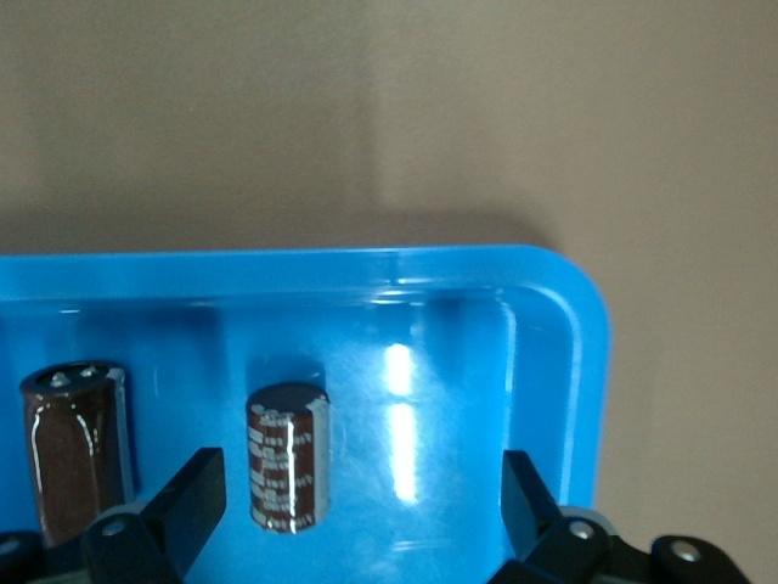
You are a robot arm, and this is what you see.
The capacitor at (289,456) — how wide is it in reality (m)?
0.028
Work out how far the capacitor at (289,456) is from the camera's viewpoint. Report lengths in m.
0.162
How much length does the capacitor at (289,456) have (m)?
0.054
